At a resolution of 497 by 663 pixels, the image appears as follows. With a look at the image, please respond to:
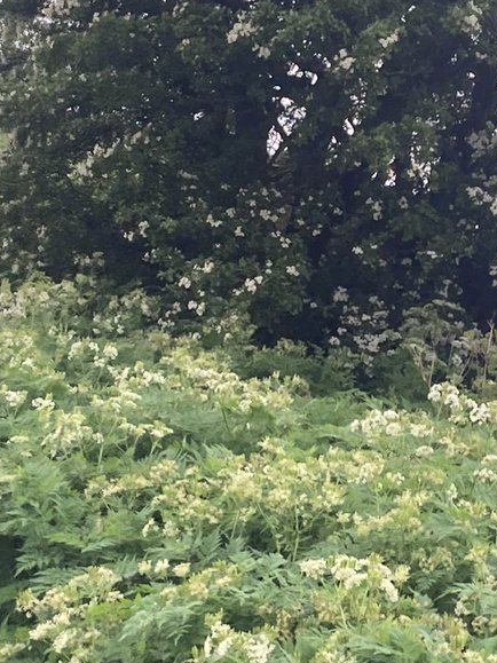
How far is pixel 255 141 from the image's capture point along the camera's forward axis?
1122cm

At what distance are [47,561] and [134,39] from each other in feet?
23.6

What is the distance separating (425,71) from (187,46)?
9.36ft

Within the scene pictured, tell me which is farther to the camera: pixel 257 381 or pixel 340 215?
pixel 340 215

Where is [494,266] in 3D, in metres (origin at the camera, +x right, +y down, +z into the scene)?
(2.87, -0.77, 11.02)

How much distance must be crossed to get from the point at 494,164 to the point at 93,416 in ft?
24.0

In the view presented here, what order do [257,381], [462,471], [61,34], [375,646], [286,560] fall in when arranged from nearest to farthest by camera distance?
[375,646] < [286,560] < [462,471] < [257,381] < [61,34]

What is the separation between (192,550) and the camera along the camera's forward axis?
14.4 feet

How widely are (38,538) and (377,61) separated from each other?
21.8 ft

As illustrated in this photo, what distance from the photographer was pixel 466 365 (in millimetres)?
10280

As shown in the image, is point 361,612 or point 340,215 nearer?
point 361,612

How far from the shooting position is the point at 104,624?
3834 mm

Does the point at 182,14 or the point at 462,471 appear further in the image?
the point at 182,14

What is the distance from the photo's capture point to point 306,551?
14.7 ft

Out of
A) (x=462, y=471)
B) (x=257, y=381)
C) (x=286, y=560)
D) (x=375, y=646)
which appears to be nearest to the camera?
(x=375, y=646)

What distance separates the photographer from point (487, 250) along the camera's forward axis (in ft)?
36.4

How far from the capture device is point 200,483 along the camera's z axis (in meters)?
4.78

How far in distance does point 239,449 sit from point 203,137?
5.86 meters

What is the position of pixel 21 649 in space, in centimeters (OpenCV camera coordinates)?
(-95, 133, 409)

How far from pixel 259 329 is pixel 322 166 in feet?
6.98

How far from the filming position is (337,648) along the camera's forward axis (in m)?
3.32

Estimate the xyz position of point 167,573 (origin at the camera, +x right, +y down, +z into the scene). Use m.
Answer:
(-0.36, 1.07, 4.31)

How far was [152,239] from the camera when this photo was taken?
10158mm
